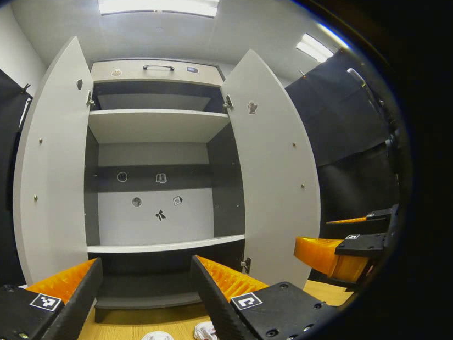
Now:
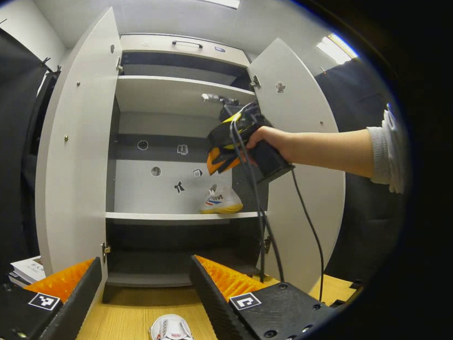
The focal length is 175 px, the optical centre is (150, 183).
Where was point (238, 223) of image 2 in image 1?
[219, 248]
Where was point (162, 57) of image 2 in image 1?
[134, 85]
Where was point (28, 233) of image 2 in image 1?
hidden
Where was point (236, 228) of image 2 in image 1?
[217, 253]
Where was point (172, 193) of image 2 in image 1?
[153, 222]
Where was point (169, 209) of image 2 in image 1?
[151, 239]
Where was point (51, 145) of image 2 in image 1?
[24, 206]
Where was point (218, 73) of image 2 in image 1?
[191, 96]
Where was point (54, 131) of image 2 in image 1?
[24, 193]
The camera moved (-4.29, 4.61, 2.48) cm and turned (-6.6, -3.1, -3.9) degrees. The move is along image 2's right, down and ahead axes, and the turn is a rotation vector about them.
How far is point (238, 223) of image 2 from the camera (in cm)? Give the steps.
Same point in image 1: (219, 248)
Lens distortion: too large to triangulate
Estimated depth ≈ 56.5 cm
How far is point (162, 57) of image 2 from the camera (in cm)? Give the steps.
Same point in image 1: (134, 85)
Lens distortion: too large to triangulate
Estimated depth ≈ 47.0 cm
